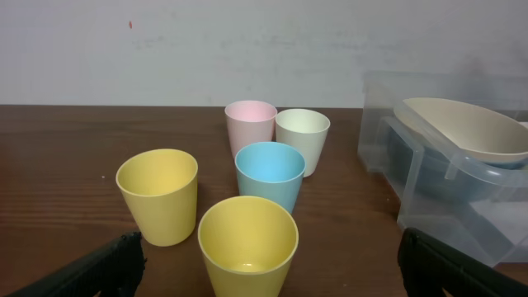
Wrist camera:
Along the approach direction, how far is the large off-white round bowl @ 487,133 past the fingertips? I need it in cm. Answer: 30 cm
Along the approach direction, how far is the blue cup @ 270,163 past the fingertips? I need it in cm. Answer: 21 cm
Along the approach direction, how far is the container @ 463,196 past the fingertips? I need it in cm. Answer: 12 cm
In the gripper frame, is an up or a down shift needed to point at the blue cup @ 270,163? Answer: down
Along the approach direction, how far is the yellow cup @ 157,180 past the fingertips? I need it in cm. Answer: 18 cm
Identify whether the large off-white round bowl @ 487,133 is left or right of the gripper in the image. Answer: right
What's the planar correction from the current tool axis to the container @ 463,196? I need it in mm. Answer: right by 176 mm, down by 70 mm
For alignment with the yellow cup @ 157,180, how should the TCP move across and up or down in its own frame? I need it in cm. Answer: left by 12 cm, down by 9 cm
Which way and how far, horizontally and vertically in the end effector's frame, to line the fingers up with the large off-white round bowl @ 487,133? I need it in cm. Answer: right by 33 cm, down by 8 cm
